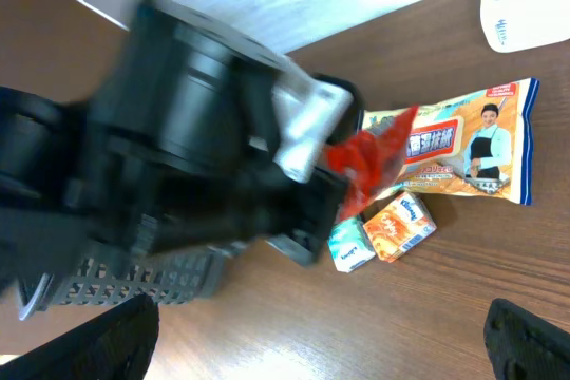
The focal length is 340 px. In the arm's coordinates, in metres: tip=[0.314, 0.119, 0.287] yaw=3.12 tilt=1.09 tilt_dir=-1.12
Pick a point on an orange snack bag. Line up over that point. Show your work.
Orange snack bag: at (461, 148)
Spot straight below the gripper: (548, 350)
Offset right in the image ≈ -0.024 m
Offset up in the image ≈ 0.201 m
Image right, in the arm's axes = (cos(yaw), sin(yaw)) = (cos(3.12), sin(3.12)) = (-1.000, 0.022)
Image up, in the arm's axes = (-sin(yaw), cos(yaw)) = (-0.022, -1.000)
Move = offset right * image right + offset up * image up = -0.024 * (-1.000, 0.022) + 0.201 * (-0.022, -1.000) = (0.020, -0.202) m
Target = tip + move = (0.314, 0.119) + (0.020, -0.202) = (0.334, -0.083) m
Length of the move = sqrt(0.020^2 + (-0.202)^2) = 0.203 m
Lined up to begin with (within 0.02 m)? 0.203 >= 0.02, so no
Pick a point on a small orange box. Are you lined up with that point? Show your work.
Small orange box: at (400, 228)
Spot straight below the gripper: (548, 350)
Offset right in the image ≈ -0.113 m
Offset up in the image ≈ 0.133 m
Image right, in the arm's axes = (cos(yaw), sin(yaw)) = (cos(3.12), sin(3.12)) = (-1.000, 0.022)
Image up, in the arm's axes = (-sin(yaw), cos(yaw)) = (-0.022, -1.000)
Move = offset right * image right + offset up * image up = -0.113 * (-1.000, 0.022) + 0.133 * (-0.022, -1.000) = (0.110, -0.135) m
Target = tip + move = (0.314, 0.119) + (0.110, -0.135) = (0.424, -0.016) m
Length of the move = sqrt(0.110^2 + (-0.135)^2) = 0.174 m
Lined up (within 0.02 m)? 0.174 >= 0.02, so no
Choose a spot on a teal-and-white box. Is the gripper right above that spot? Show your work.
Teal-and-white box: at (348, 251)
Spot straight below the gripper: (548, 350)
Offset right in the image ≈ -0.190 m
Offset up in the image ≈ 0.119 m
Image right, in the arm's axes = (cos(yaw), sin(yaw)) = (cos(3.12), sin(3.12)) = (-1.000, 0.022)
Image up, in the arm's axes = (-sin(yaw), cos(yaw)) = (-0.022, -1.000)
Move = offset right * image right + offset up * image up = -0.190 * (-1.000, 0.022) + 0.119 * (-0.022, -1.000) = (0.187, -0.123) m
Target = tip + move = (0.314, 0.119) + (0.187, -0.123) = (0.501, -0.004) m
Length of the move = sqrt(0.187^2 + (-0.123)^2) = 0.224 m
Lined up (within 0.02 m)? 0.224 >= 0.02, so no
